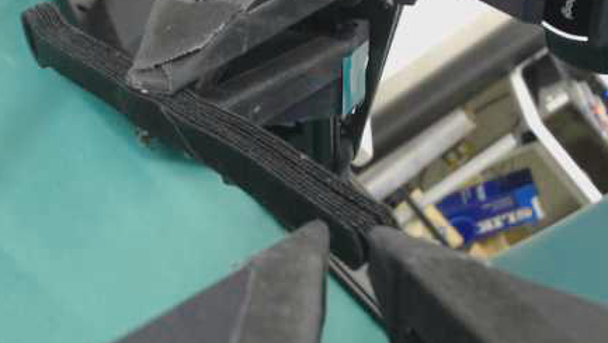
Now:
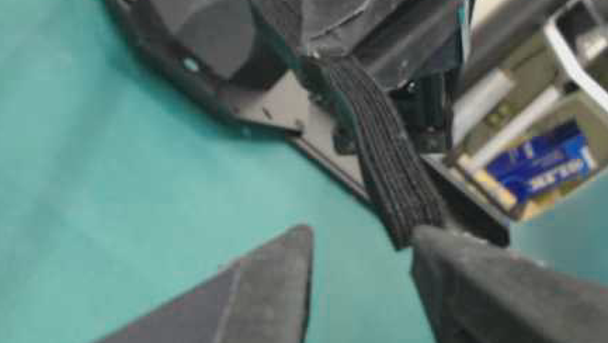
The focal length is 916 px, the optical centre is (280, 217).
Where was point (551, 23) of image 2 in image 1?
[517, 71]
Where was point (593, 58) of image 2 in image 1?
[553, 112]
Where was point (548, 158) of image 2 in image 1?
[499, 202]
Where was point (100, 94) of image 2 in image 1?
[38, 101]
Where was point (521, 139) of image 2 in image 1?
[475, 181]
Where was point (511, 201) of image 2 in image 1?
[458, 241]
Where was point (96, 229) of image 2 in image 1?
[9, 241]
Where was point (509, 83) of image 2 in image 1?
[470, 124]
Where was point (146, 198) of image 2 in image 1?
[69, 214]
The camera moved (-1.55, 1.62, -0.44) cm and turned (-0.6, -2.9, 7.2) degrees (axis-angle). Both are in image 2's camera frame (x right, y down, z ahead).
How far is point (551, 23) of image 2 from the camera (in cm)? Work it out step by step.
Same point in image 1: (517, 71)
Lens distortion: small
With the camera's turn undone = (517, 71) rotated by (0.6, 2.9, -7.2) degrees = (546, 27)
Disparity in x = 546 - 551 = -5 px, too small to triangulate
Estimated depth ≈ 289.6 cm
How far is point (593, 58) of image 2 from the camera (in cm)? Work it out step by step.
Same point in image 1: (553, 112)
Lens distortion: small
With the camera's turn undone = (553, 112) rotated by (0.6, 2.9, -7.2) degrees = (588, 64)
Disparity in y = 64 - 58 = 6 px, too small to triangulate
Estimated depth ≈ 259.4 cm
